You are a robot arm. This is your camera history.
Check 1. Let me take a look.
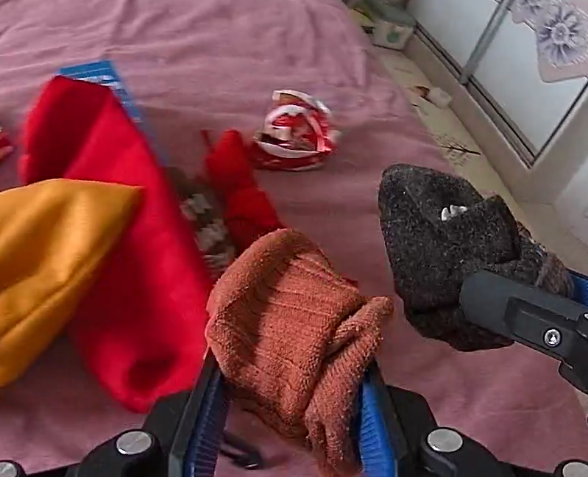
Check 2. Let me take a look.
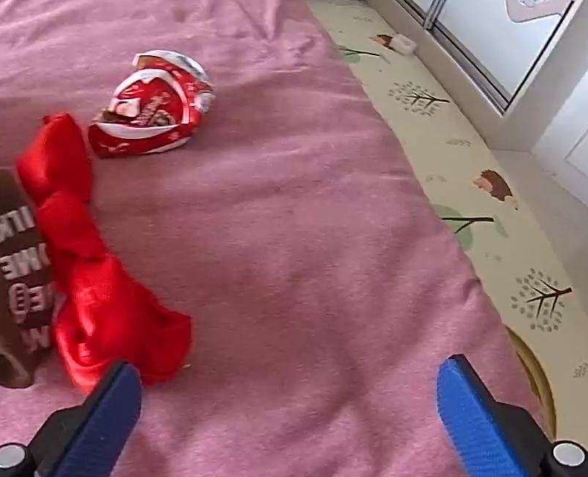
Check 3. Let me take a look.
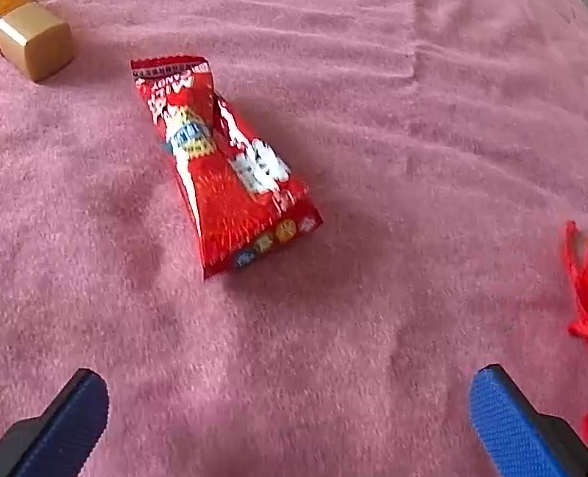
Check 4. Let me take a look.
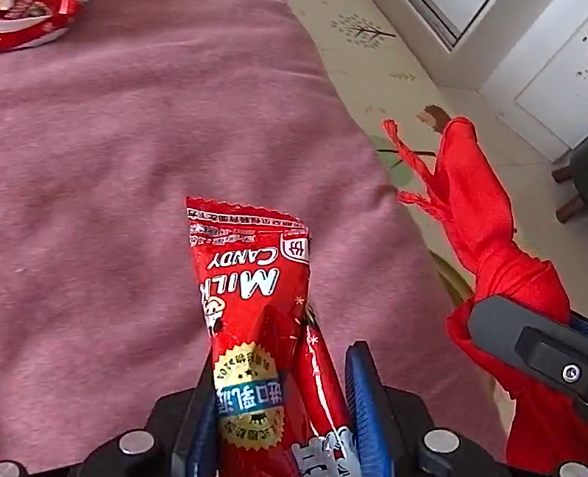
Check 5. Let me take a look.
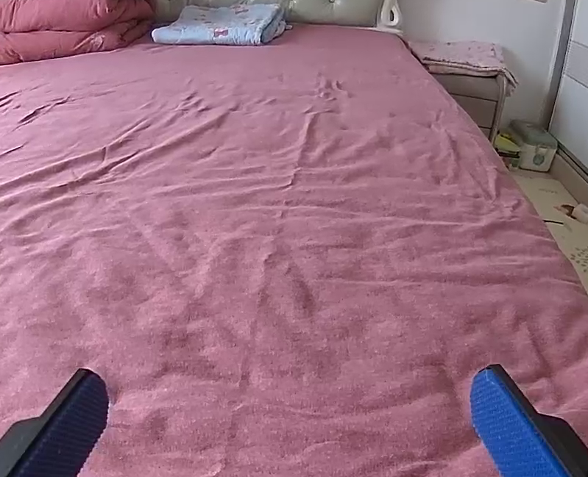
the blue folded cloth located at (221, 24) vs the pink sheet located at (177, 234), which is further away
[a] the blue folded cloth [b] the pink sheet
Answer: a
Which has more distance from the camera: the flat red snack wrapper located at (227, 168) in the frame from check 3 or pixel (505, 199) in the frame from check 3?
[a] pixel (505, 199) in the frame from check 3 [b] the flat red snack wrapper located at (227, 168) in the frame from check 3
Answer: a
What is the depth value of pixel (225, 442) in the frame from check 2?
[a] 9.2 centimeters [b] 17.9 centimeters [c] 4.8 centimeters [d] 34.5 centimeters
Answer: b
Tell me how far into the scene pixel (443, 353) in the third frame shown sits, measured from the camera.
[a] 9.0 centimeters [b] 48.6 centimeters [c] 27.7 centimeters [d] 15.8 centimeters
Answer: d
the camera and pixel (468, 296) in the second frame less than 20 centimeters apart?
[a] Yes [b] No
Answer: b
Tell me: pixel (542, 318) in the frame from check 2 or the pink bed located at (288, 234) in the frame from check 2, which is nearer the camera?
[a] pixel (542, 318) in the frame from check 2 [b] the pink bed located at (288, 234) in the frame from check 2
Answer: b
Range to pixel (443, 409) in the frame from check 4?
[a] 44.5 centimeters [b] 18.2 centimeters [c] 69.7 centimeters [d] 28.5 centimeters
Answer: b
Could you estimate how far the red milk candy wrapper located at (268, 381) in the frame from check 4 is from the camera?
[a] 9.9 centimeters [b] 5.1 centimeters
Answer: a
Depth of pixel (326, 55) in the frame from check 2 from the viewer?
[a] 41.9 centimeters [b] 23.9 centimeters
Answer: a
